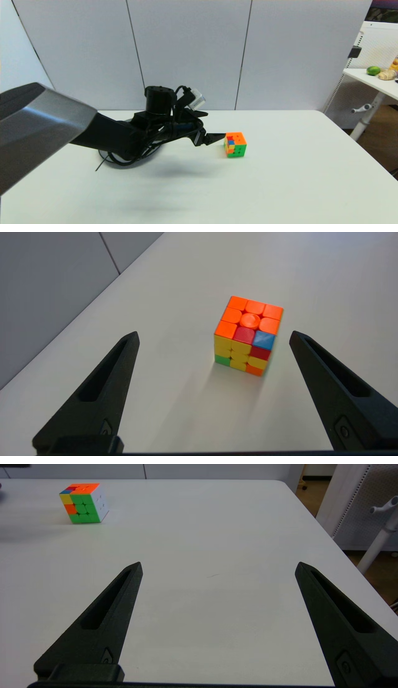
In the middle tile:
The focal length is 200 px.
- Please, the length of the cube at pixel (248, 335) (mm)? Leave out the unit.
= 77
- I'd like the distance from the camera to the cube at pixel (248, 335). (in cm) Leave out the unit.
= 18.9
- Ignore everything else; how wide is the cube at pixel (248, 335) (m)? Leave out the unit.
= 0.055
